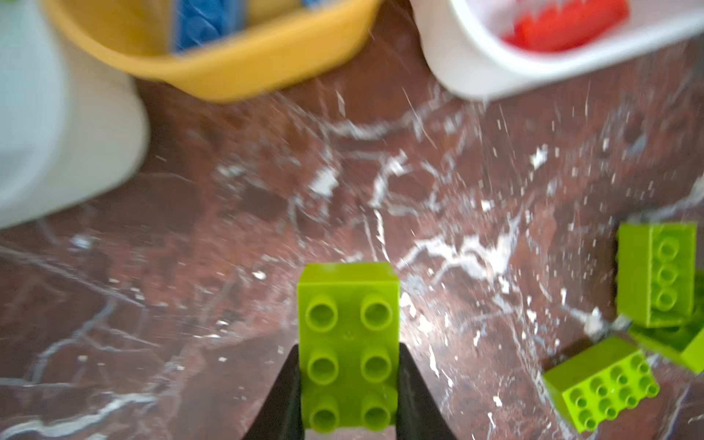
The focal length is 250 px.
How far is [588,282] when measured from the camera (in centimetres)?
18.8

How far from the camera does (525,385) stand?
191 mm

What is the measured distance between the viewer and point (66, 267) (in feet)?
0.567

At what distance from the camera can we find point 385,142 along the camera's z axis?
176 mm

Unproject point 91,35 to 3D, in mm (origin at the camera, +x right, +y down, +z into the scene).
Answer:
(-111, -74, 106)

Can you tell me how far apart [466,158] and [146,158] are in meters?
0.225

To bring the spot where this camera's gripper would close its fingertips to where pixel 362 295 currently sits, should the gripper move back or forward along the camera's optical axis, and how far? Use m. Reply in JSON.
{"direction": "back", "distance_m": 0.018}

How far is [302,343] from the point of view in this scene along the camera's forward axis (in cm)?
7.7

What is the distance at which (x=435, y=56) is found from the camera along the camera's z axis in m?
0.149

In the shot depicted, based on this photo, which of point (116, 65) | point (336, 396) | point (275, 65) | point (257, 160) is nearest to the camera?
point (336, 396)

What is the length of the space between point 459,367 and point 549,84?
205mm

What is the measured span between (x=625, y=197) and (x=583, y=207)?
33 millimetres

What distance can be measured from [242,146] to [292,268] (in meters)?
0.088

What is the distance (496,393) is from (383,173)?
0.181 meters

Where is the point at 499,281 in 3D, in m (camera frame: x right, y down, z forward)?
(0.111, 0.044, 0.185)

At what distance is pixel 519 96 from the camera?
17.7cm

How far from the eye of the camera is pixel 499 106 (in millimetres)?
177

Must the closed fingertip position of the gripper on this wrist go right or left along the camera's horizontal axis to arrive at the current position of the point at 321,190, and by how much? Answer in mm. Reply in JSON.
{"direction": "left", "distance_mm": 20}

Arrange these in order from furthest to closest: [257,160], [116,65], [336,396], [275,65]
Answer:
[257,160], [275,65], [116,65], [336,396]

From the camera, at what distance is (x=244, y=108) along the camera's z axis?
6.72 inches

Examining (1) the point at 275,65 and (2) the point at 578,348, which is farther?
(2) the point at 578,348

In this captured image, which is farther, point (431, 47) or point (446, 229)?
point (446, 229)

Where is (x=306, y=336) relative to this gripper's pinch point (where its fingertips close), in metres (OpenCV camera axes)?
(-0.013, -0.017, -0.018)

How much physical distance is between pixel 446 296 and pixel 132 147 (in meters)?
0.229

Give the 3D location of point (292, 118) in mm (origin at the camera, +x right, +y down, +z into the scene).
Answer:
(-41, -65, 172)

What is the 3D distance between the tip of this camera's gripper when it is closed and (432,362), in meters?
0.123

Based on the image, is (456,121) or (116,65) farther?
(456,121)
